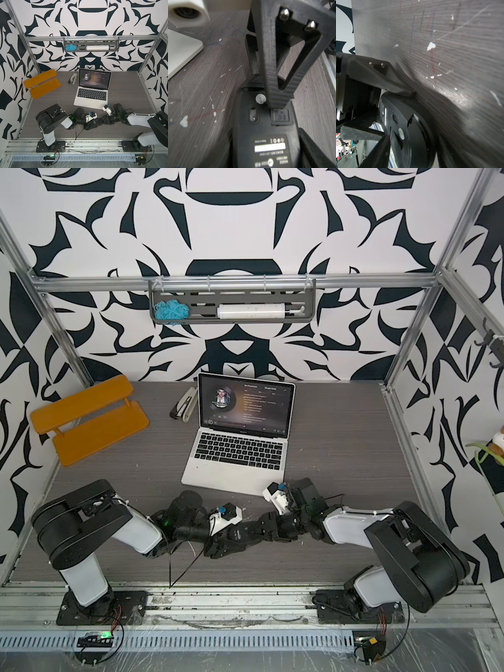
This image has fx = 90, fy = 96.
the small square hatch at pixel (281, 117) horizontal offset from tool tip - 1.4 centimeters to the right
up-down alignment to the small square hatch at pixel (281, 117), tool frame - 2.6 centimeters up
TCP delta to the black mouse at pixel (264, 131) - 0.0 centimeters to the left, 2.3 centimeters up and 1.4 centimeters back
